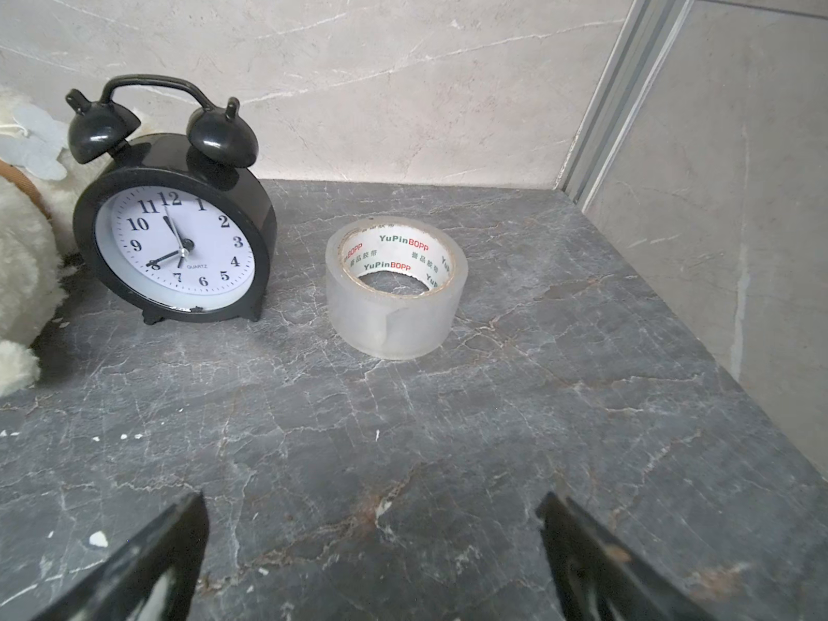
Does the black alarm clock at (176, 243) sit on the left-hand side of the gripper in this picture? yes
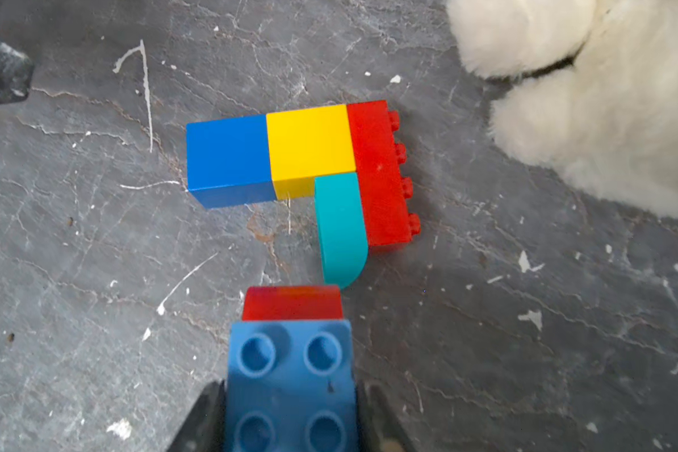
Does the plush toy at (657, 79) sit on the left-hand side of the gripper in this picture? no
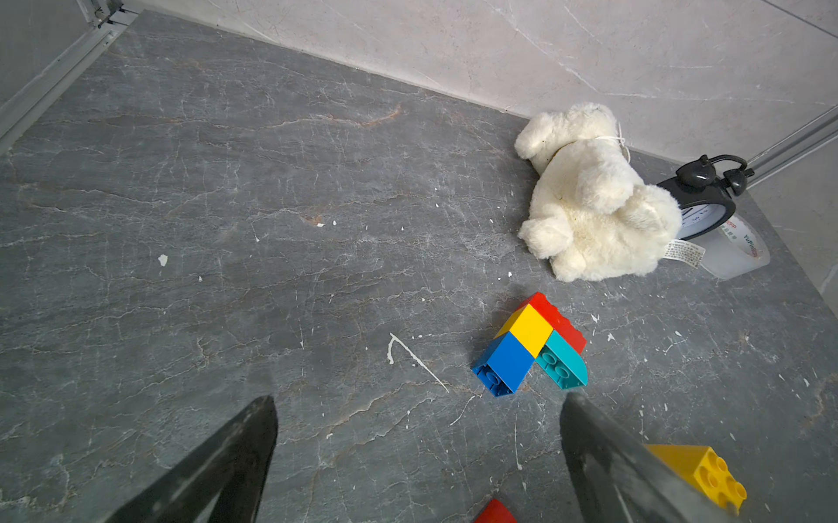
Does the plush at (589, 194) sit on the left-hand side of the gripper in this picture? no
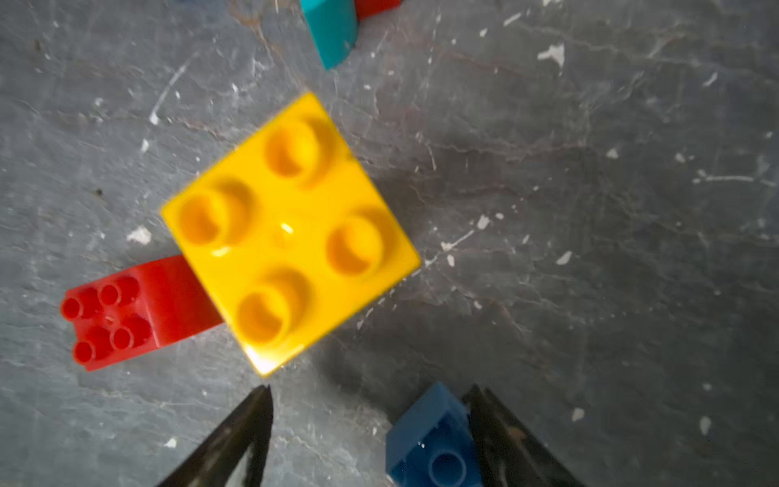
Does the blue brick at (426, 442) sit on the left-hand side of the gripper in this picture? no
